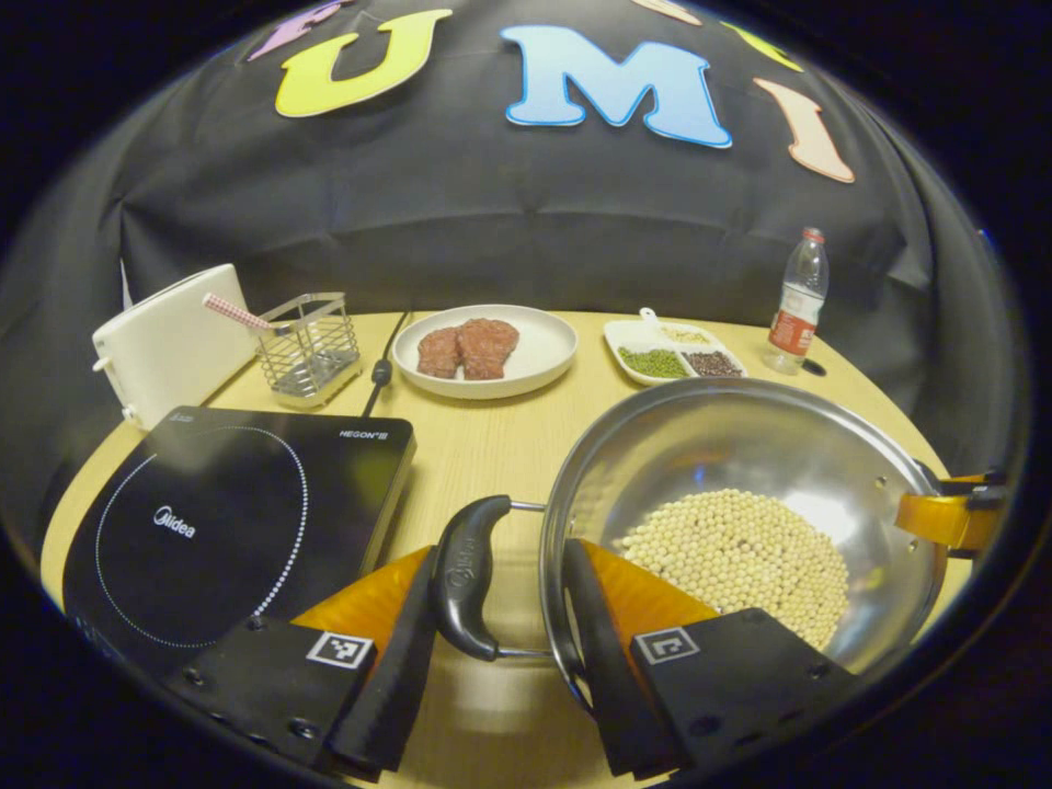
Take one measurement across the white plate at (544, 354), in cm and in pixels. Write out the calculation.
Physical size: about 21.7 cm
Edges: (392, 351), (574, 351)
Size in pixels = 574 - 392 = 182 px
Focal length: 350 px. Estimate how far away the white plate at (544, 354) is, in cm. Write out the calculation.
Depth = focal length * physical size / size in pixels = 350 * 21.7 / 182 = 41.7 cm
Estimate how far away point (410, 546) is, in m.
0.211
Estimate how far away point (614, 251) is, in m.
0.459
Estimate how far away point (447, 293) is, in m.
0.539
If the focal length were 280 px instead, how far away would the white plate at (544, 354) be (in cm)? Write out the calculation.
Depth = focal length * physical size / size in pixels = 280 * 21.7 / 182 = 33.4 cm
